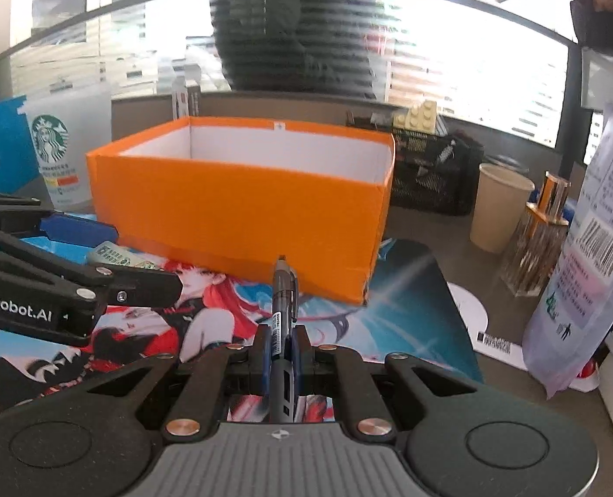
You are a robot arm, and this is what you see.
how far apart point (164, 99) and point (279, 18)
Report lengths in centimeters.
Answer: 26.4 cm
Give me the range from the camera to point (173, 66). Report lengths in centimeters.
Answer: 50.8 cm
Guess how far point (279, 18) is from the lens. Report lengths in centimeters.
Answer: 44.5 cm
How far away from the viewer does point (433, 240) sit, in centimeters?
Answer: 38.2 cm
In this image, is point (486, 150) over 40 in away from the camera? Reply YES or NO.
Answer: NO
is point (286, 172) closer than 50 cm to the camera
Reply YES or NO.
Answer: YES
